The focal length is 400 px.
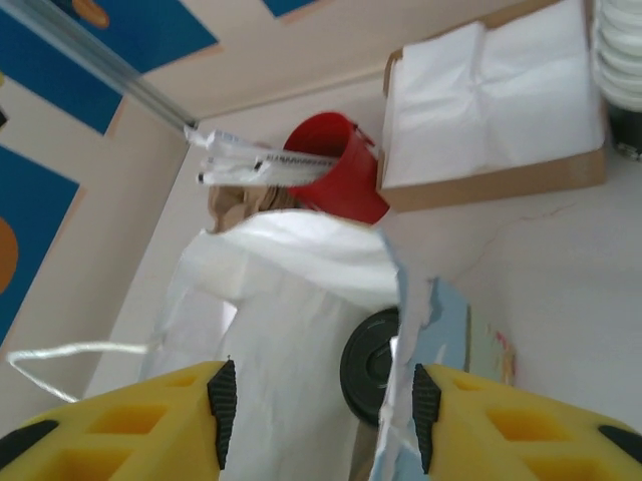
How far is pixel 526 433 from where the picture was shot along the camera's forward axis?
0.07 metres

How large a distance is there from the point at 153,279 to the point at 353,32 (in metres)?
0.52

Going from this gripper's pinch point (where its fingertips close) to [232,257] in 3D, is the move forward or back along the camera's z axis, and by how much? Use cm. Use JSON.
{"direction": "forward", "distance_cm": 13.8}

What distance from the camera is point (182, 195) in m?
0.77

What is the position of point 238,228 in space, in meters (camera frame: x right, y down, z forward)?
(-0.043, -0.006, 0.211)

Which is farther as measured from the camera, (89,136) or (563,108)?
(89,136)

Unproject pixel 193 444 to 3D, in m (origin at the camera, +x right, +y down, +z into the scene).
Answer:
(-0.022, 0.035, 0.067)

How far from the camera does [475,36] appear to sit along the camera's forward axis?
44.1cm

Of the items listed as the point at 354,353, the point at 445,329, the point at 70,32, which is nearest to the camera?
the point at 445,329

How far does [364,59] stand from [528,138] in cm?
31.6

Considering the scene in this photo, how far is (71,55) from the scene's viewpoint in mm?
721

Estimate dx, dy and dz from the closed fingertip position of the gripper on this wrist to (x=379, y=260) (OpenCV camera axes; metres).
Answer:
(0.031, -0.023, 0.115)

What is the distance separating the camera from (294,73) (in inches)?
26.22

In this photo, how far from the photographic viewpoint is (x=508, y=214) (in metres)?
0.40

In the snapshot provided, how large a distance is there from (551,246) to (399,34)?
35.3 centimetres

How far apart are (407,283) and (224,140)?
0.883 feet

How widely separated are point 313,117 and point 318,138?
0.102 feet

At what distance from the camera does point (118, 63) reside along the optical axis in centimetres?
76.3

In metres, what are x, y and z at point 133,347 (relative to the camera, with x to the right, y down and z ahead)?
(-0.301, 0.173, 0.636)

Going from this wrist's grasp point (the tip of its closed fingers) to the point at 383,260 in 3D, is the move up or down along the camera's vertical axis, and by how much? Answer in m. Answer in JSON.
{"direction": "up", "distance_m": 0.023}

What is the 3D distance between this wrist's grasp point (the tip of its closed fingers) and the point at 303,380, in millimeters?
217

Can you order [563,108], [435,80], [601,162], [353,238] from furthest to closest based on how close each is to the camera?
[435,80] > [563,108] > [601,162] > [353,238]

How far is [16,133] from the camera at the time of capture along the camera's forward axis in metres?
0.66

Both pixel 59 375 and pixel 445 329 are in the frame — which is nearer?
pixel 445 329

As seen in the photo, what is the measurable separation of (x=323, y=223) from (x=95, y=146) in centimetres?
75.0

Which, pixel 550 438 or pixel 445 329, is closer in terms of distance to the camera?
pixel 550 438

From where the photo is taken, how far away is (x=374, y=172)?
44.4cm
